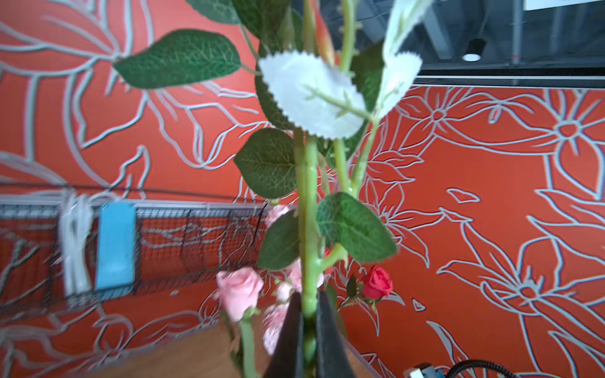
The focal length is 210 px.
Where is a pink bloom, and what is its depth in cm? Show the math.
Pixel: (240, 285)
Edge pixels: (227, 272), (251, 306)
Size in pixels = sqrt((251 - 227)^2 + (306 - 272)^2) = 42 px
Real size: about 5.3 cm
Depth = focal length * real size / size in pixels = 210 * 5.3 / 42 = 26.5 cm
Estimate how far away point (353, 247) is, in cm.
8.3
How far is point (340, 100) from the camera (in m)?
0.07
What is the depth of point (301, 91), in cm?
6.9
